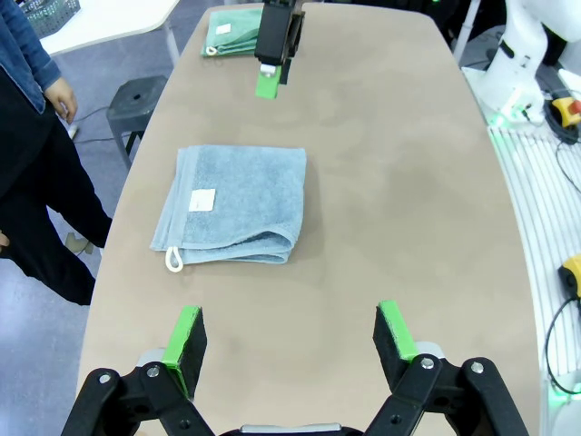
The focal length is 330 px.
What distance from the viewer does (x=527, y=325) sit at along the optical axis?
34.2cm

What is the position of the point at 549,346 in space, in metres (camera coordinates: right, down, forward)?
(0.486, 0.229, 0.444)

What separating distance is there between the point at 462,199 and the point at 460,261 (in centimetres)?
10.0

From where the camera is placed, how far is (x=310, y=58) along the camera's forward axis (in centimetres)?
59.2

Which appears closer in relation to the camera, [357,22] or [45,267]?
[357,22]

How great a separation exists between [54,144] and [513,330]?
3.404 feet

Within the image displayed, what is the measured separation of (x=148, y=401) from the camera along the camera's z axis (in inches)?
3.46

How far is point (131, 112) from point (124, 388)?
1.364 m

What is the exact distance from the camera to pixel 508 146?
2.182 ft

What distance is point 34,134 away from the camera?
58.3cm

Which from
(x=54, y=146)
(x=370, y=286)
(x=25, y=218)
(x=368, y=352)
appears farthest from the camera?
(x=54, y=146)

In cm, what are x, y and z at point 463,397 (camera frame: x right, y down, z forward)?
(5.6, 5.6, 8.6)

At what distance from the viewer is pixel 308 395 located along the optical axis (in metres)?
0.324

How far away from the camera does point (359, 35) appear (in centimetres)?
63.6

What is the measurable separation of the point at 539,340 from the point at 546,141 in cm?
54.9

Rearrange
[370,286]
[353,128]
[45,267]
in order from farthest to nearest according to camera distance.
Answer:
[45,267], [353,128], [370,286]

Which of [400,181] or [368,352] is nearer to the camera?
[368,352]

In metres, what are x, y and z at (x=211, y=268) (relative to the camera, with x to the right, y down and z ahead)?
(-0.095, 0.055, 0.396)

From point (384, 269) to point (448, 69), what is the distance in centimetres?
48.1

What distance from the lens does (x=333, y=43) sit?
620 millimetres

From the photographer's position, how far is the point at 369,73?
0.569m

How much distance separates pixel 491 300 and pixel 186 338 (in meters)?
0.396

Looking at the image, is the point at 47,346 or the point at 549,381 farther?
the point at 47,346
